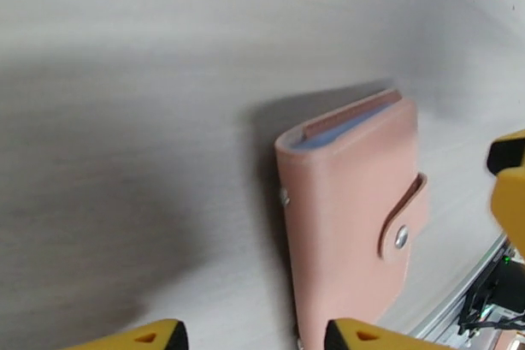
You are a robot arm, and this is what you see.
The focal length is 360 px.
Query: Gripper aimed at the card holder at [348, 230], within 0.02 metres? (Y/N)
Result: N
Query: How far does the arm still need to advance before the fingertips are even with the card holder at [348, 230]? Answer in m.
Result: roughly 0.034 metres
